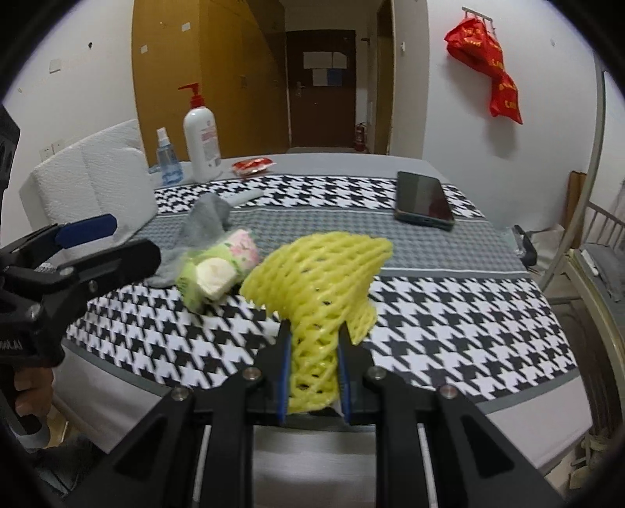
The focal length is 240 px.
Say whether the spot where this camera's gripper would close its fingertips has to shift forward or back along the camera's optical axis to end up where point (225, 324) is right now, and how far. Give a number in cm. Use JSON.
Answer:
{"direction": "forward", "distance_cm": 3.6}

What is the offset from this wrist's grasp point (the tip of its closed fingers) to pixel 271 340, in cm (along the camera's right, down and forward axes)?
(-2.9, 1.4, 2.6)

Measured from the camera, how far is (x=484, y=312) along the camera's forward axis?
0.16m

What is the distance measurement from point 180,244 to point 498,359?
0.31 m

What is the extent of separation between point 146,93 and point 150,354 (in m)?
1.83

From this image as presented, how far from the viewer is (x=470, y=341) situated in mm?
142

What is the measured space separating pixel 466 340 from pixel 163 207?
1.453 ft

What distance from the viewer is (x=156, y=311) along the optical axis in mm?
173

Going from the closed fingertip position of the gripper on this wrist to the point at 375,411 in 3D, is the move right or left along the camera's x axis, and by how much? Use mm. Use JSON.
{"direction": "right", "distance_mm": 19}

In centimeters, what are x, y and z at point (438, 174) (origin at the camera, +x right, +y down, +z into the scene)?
(25.8, -18.6, 41.7)

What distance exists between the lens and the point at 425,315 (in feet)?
0.54

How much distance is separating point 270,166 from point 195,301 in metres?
0.36

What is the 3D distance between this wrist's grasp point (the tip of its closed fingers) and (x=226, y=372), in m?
0.07

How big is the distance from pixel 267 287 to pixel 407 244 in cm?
17.2

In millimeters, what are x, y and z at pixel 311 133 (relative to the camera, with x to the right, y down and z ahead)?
(-23, -2143, 3458)

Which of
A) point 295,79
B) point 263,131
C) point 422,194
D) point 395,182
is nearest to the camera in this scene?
point 422,194

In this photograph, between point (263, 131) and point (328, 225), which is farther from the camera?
point (263, 131)

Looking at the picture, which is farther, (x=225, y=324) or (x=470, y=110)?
(x=470, y=110)

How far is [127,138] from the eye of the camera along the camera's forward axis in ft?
0.72

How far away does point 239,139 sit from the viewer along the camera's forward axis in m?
1.72

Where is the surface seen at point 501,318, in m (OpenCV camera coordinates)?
(0.160, 0.045, 0.153)

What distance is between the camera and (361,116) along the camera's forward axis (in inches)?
125.07

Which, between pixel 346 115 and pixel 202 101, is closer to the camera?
pixel 202 101

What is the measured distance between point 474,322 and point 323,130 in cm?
393.2

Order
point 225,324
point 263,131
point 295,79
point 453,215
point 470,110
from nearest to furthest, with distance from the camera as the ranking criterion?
point 225,324
point 453,215
point 470,110
point 263,131
point 295,79

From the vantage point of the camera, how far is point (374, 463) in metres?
0.09

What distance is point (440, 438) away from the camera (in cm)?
5.1
